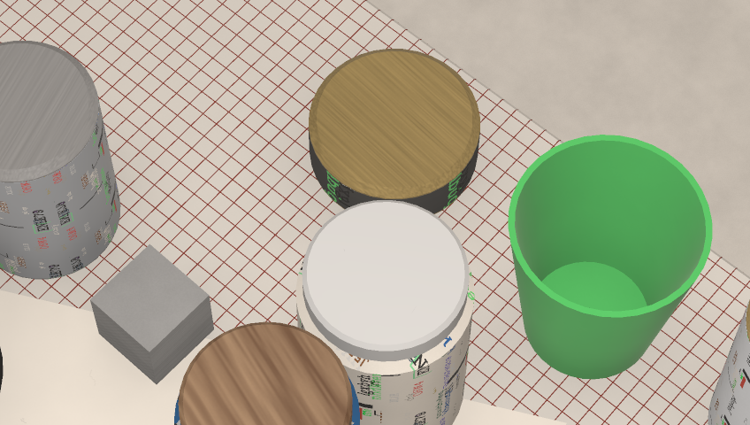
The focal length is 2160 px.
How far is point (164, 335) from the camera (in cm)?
100.3
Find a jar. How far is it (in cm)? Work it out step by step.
Pixel: (392, 309)
Edge pixels: (297, 312), (472, 312)
Span in the image = 472 - 297 = 175 px
True span ~ 7.6 cm
Depth = focal length * true span / span in the image = 2160 * 7.6 / 175 = 93.8 cm
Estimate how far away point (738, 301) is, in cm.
105.6
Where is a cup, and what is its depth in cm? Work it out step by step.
Pixel: (604, 250)
Edge pixels: (513, 192), (676, 307)
Span in the image = sqrt((676 - 513)**2 + (307 - 192)**2) = 199 px
True span ~ 8.8 cm
Depth = focal length * true span / span in the image = 2160 * 8.8 / 199 = 95.5 cm
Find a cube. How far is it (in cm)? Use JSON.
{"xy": [153, 313], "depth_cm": 100.8}
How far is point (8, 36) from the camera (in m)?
1.123
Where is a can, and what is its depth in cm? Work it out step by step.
Pixel: (394, 131)
Edge pixels: (309, 125), (479, 135)
Span in the image = sqrt((479 - 309)**2 + (135 - 125)**2) = 170 px
True span ~ 8.4 cm
Depth = focal length * true span / span in the image = 2160 * 8.4 / 170 = 106.7 cm
